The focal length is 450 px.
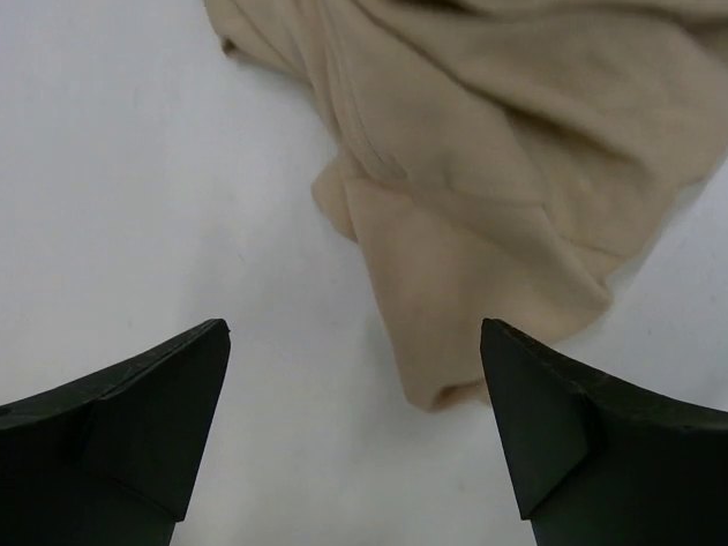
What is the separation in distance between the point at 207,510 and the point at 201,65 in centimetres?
29.9

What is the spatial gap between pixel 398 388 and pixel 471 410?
0.039m

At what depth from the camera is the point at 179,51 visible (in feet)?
0.817

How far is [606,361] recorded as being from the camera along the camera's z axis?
19.4 cm

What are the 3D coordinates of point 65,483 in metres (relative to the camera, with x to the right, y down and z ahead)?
(-0.048, 0.033, 0.071)

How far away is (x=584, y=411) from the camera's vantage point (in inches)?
3.04

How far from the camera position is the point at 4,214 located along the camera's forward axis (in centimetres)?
34.7

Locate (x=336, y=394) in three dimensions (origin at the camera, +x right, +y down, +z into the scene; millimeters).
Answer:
(-16, 69, 256)

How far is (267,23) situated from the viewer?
18.1 centimetres

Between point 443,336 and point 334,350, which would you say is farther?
point 334,350

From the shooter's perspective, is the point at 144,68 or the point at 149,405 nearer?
the point at 149,405

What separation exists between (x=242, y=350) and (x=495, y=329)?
0.187 metres

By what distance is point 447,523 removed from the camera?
245mm

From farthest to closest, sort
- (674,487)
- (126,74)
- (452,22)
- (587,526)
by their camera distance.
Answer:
(126,74) → (452,22) → (587,526) → (674,487)

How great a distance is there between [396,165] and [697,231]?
121mm

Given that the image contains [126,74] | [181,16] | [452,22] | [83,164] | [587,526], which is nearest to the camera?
[587,526]

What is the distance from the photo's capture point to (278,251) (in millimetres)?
250

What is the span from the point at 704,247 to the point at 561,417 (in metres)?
0.131

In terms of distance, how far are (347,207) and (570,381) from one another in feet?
0.415

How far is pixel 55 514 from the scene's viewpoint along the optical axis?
7.0 centimetres

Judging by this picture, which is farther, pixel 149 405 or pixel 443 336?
pixel 443 336

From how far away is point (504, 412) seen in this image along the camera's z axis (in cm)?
12.2

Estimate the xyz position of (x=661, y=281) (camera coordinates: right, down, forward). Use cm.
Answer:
(12.0, 0.3, 17.8)
